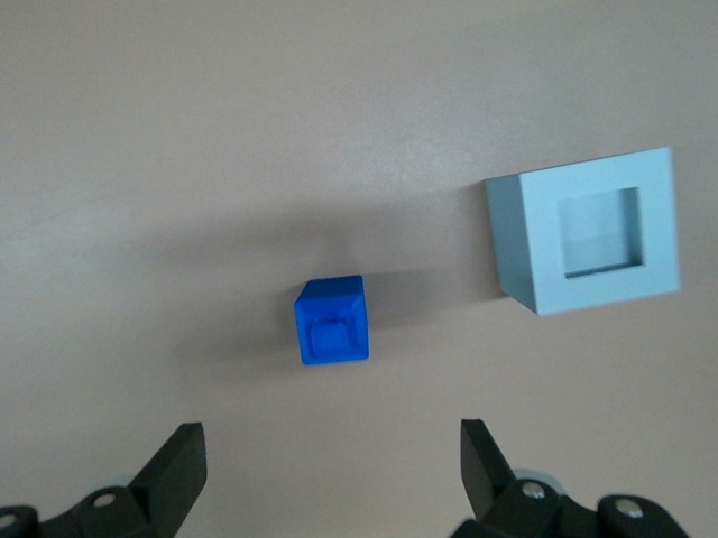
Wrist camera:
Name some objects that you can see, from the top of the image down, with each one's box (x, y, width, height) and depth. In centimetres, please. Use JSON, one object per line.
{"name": "light blue box", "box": [486, 148, 194, 167], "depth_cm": 27.2}
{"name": "blue cube", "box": [294, 276, 75, 89], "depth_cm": 27.8}

